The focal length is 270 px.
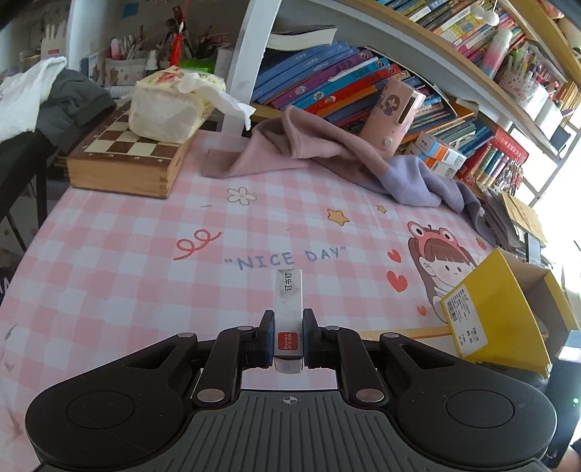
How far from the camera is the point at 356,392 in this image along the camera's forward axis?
2.38 inches

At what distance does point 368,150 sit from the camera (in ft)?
1.387

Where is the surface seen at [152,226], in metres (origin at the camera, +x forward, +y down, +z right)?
(0.270, -0.027, -0.154)

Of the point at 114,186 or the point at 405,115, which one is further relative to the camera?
the point at 405,115

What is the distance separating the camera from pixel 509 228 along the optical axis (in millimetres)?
506

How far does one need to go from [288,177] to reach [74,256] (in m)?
0.320

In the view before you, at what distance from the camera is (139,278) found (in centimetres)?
22.7

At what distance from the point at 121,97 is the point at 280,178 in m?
0.407

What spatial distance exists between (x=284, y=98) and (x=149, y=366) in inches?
21.43

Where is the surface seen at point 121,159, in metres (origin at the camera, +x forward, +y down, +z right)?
(0.255, -0.105, -0.195)

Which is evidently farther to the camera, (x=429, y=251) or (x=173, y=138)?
(x=429, y=251)

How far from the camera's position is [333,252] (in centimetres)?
33.4

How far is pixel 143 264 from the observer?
0.779 feet

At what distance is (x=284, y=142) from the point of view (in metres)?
0.395

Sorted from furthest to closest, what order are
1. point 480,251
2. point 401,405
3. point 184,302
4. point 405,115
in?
point 480,251 → point 405,115 → point 184,302 → point 401,405

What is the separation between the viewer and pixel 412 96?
407mm

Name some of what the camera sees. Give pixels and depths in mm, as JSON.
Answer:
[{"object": "pink mat", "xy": [109, 272], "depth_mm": 217}, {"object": "chessboard", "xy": [127, 160], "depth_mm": 257}, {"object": "cloth", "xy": [327, 145], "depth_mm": 410}]

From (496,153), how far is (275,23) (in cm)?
76.1
